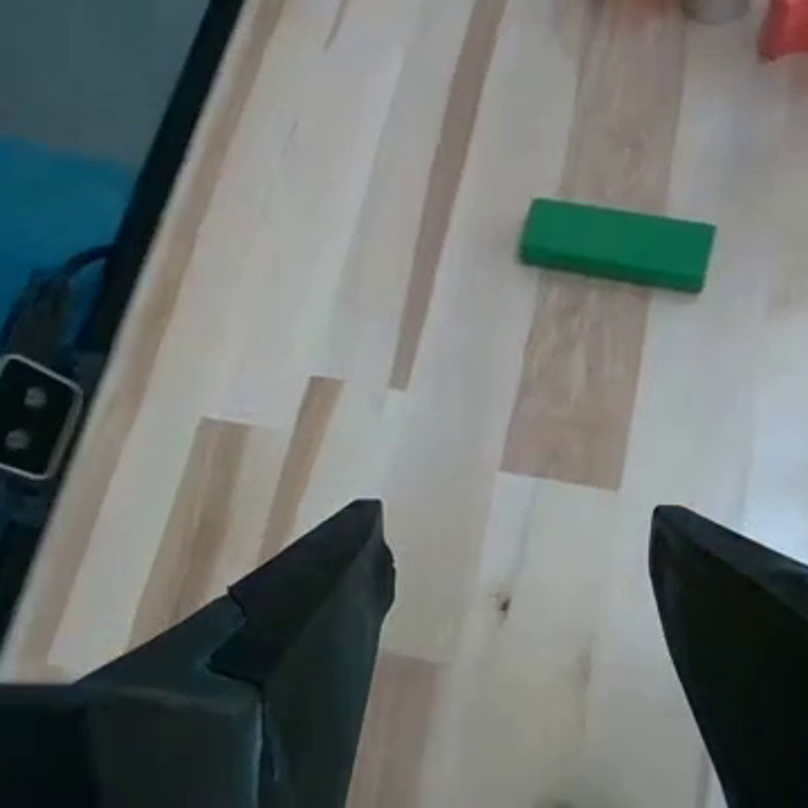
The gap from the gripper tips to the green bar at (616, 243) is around 20.3 cm.
